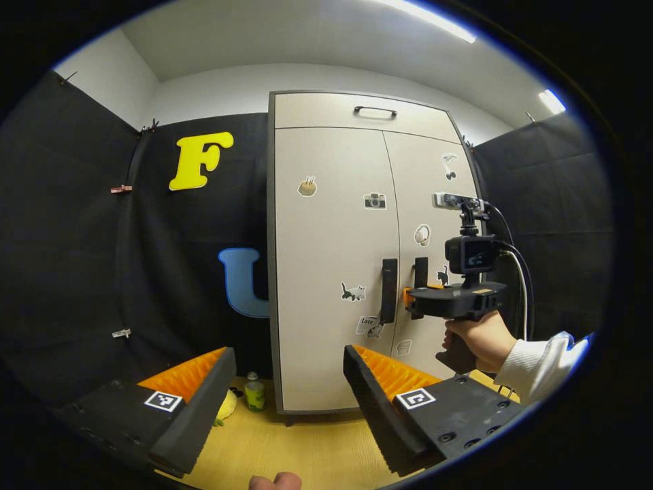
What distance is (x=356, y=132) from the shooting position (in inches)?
17.97

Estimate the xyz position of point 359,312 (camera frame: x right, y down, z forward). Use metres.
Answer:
(0.074, 0.158, 0.437)

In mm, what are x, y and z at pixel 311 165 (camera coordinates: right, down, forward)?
(-26, -192, 437)

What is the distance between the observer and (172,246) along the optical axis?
71.8 centimetres

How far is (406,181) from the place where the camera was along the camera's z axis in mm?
459

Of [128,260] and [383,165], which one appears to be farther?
[128,260]

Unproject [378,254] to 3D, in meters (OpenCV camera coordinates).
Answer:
(0.109, 0.023, 0.443)

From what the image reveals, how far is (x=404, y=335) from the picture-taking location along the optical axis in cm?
44.7

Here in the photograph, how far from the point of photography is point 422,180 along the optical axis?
463 millimetres

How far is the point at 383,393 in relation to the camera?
0.266ft

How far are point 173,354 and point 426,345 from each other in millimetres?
1009

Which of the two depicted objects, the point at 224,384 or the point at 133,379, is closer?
the point at 224,384

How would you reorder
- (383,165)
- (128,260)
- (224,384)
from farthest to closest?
(128,260)
(383,165)
(224,384)

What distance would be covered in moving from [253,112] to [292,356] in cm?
117.1

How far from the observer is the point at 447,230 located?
46.2cm

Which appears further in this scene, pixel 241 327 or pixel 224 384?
pixel 241 327

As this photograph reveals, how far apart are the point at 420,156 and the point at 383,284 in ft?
1.187

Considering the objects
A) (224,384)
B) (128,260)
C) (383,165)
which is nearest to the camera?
(224,384)

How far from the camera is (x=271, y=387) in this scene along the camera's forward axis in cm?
66.6

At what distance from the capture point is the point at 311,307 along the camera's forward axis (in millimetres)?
425

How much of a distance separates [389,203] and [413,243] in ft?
0.363

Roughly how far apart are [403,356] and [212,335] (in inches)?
29.02

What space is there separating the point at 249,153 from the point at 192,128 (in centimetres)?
36.3
